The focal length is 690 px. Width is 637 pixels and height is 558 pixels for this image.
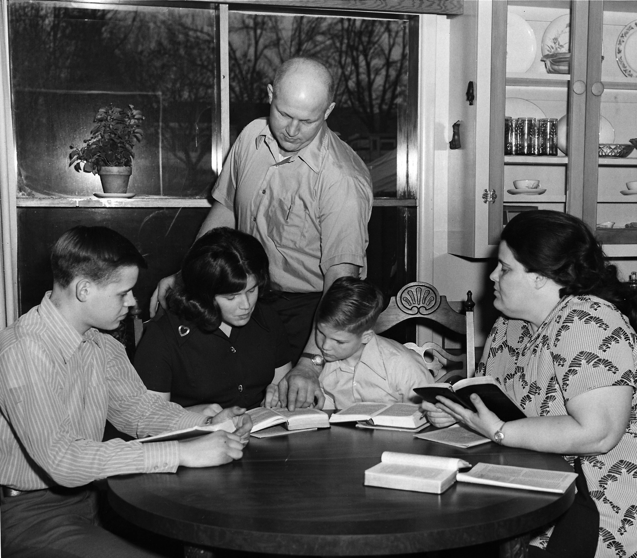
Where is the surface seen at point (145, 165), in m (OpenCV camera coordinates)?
(-0.79, -0.52, 3.13)

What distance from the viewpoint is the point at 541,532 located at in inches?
62.7

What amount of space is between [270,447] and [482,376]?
65 cm

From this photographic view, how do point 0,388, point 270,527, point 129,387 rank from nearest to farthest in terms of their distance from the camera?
point 270,527 < point 0,388 < point 129,387

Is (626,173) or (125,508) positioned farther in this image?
(626,173)

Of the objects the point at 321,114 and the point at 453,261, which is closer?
the point at 321,114

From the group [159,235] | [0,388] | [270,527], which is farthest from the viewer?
[159,235]

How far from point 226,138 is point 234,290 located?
1.36 metres

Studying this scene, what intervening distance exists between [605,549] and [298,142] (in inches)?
55.5

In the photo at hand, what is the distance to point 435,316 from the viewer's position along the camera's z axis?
2613 mm

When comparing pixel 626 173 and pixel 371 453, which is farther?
pixel 626 173

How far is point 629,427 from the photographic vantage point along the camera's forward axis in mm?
1651

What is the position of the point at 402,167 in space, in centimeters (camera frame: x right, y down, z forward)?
(41, -55, 340)

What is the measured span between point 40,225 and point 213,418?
5.48 ft

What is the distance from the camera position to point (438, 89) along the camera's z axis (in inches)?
129

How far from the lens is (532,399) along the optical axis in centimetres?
170

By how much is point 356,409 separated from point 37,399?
2.66 ft

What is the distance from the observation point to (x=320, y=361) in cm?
219

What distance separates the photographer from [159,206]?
10.2 ft

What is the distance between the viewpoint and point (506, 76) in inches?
119

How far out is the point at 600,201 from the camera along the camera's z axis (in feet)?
10.4

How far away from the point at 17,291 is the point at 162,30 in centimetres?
131

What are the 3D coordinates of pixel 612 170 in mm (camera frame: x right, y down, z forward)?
(1364, -504, 3203)
